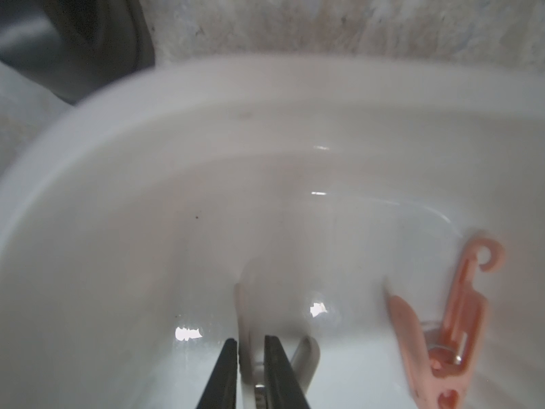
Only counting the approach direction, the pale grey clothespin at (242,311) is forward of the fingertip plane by 1cm.
